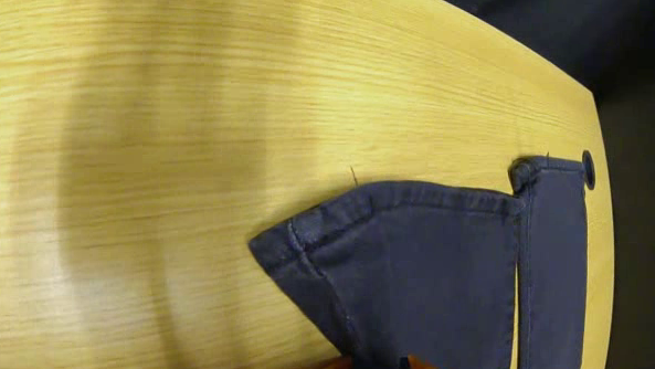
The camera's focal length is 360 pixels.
Estimate depth: the pale wooden worktop near column 125, row 151.
11.1 cm from the camera.

Is the cuffs near column 402, row 201 more than 10 cm from where the picture was taken? True or false?
true

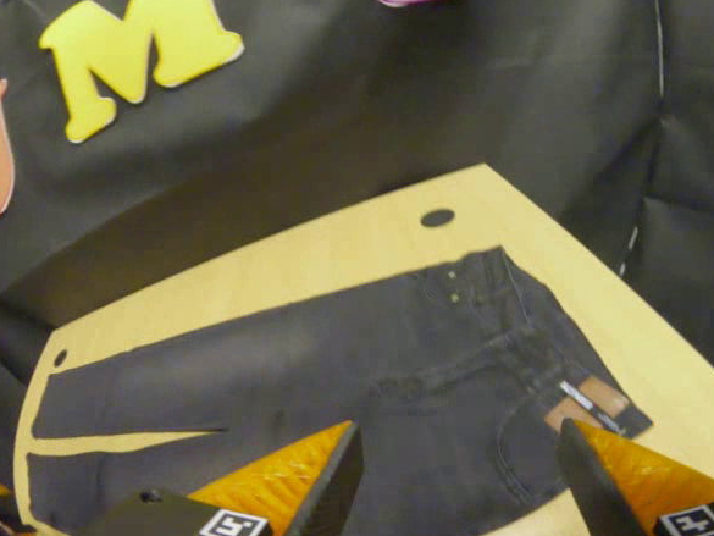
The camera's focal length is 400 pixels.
Estimate depth: the legs near column 165, row 405.
42.3 cm from the camera.

Is point column 498, row 252 more than 59 cm from where the picture was taken? True or false?
false

